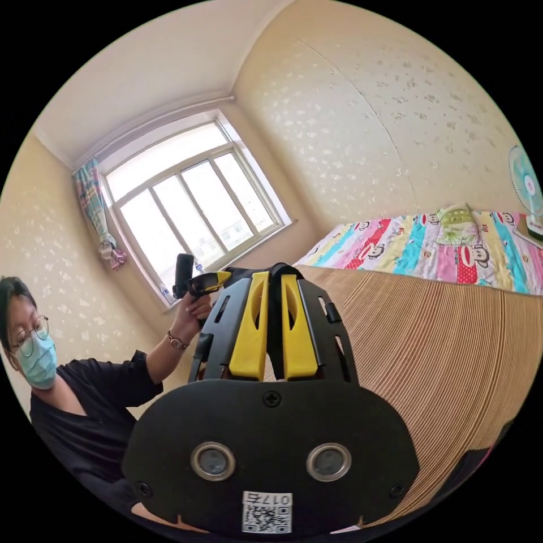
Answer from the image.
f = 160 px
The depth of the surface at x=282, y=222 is 213 cm.
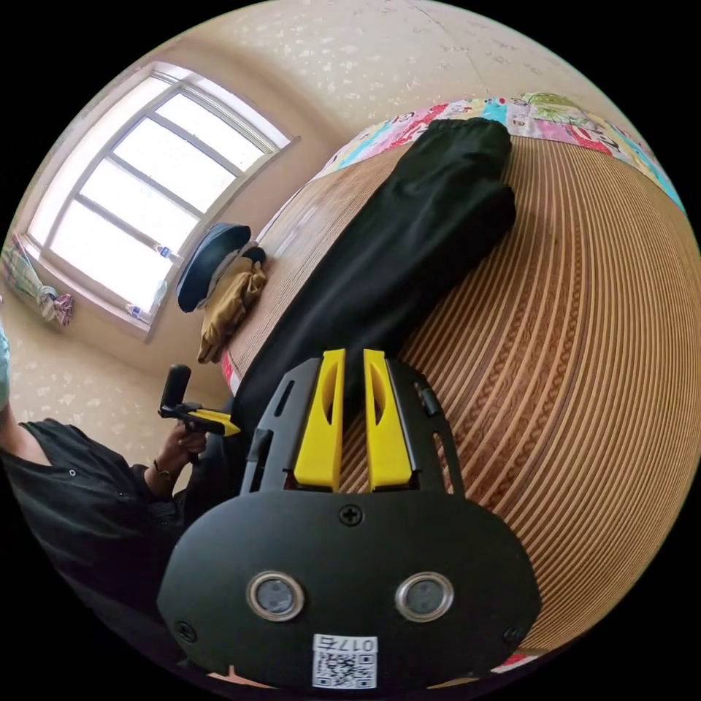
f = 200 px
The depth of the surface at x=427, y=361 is 19 cm.
